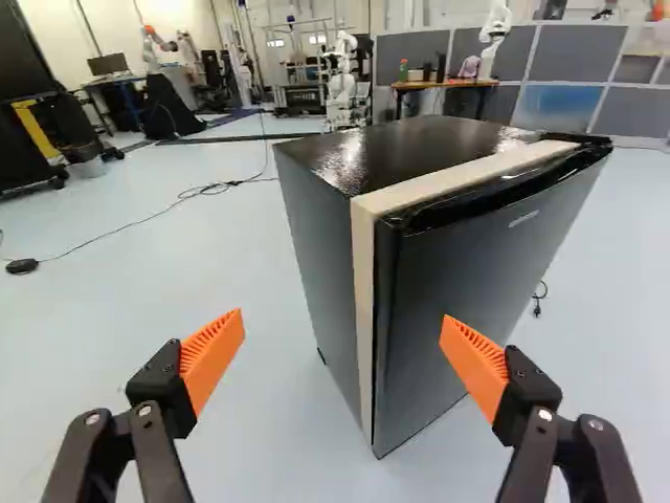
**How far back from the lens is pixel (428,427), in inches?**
31.7 inches

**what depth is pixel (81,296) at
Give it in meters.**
1.372 meters

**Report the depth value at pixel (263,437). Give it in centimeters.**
79.6 centimeters

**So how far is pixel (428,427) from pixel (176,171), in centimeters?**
372.0 centimeters

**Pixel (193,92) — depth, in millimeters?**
6397 millimeters

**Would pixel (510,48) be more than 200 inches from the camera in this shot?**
no

